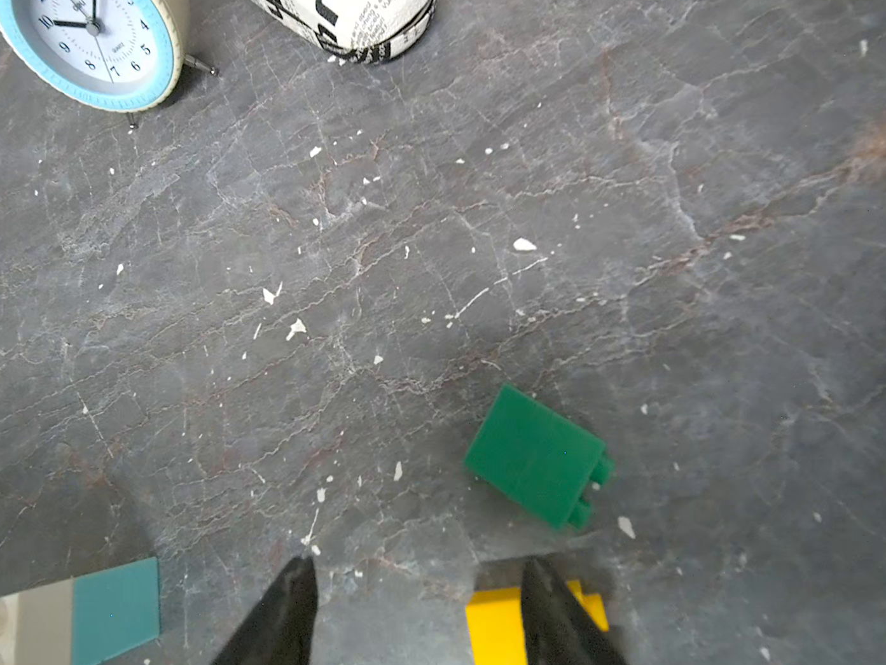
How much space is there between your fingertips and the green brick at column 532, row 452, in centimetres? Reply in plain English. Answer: Distance from the fingertips to the green brick at column 532, row 452: 6.4 cm.
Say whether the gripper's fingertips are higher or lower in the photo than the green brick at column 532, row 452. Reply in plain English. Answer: The gripper's fingertips are lower in the photo.
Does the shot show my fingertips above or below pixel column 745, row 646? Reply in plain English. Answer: The fingertips appear above pixel column 745, row 646 in the shot.
